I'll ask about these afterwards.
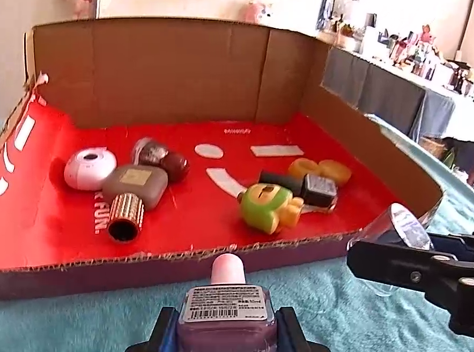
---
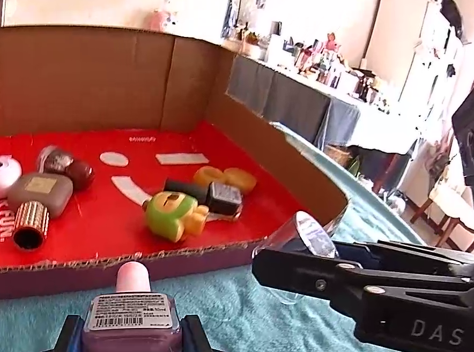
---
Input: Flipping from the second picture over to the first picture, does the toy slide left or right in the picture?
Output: right
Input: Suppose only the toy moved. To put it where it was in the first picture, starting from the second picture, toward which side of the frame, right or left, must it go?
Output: right
